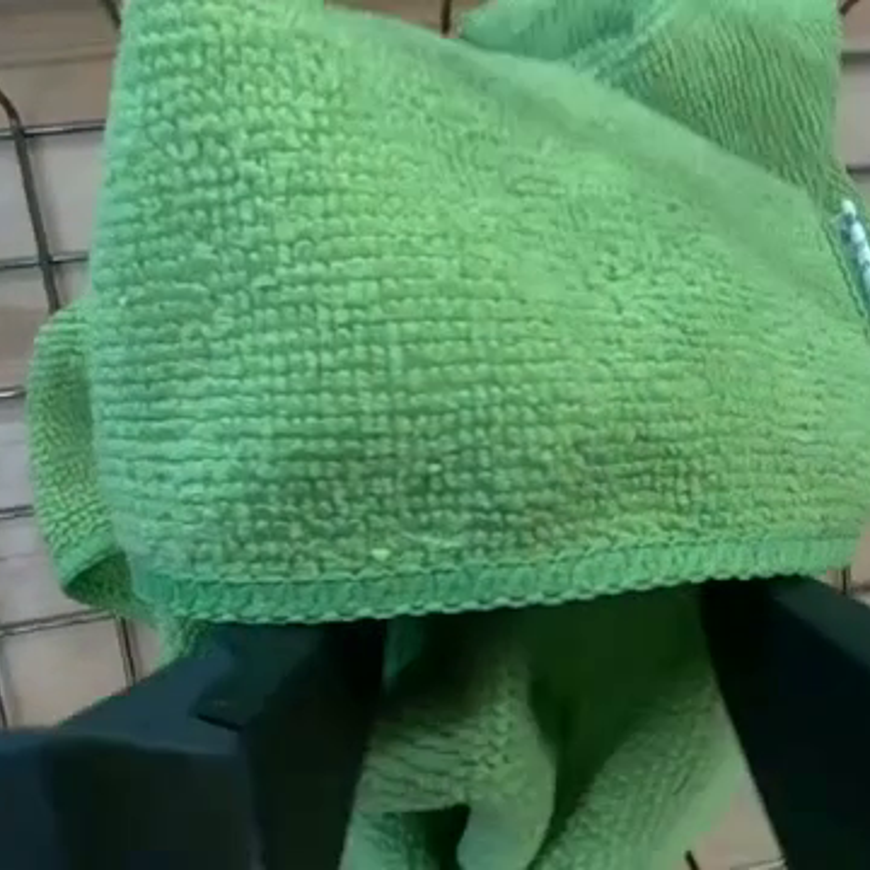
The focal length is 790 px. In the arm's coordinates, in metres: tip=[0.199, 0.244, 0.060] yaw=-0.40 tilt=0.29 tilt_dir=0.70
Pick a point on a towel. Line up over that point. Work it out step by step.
Towel: at (460, 390)
Where the gripper would land: (555, 578)
Offset right in the image: about -0.016 m
Offset up in the image: about 0.027 m
Image right, in the arm's axes = (cos(yaw), sin(yaw)) = (cos(-0.40), sin(-0.40)) = (0.921, -0.389)
Image up, in the arm's axes = (-sin(yaw), cos(yaw)) = (0.389, 0.921)
Move = offset right * image right + offset up * image up = -0.016 * (0.921, -0.389) + 0.027 * (0.389, 0.921) = (-0.004, 0.031) m
New position = tip + move = (0.199, 0.244) + (-0.004, 0.031) = (0.195, 0.275) m
Distance to move = sqrt((-0.004)^2 + 0.031^2) = 0.031 m
Already lined up (within 0.02 m)? 0.031 >= 0.02, so no
